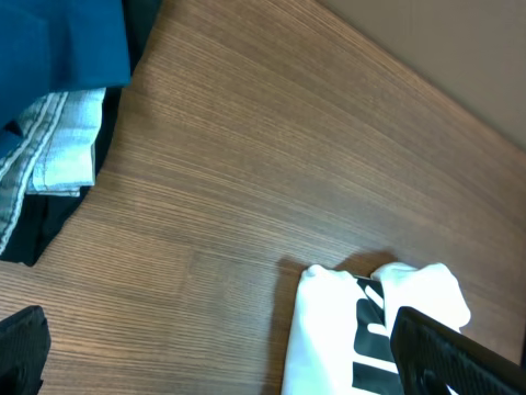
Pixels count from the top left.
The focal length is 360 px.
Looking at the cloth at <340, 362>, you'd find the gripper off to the left in this shot.
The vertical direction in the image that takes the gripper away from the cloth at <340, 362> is up.
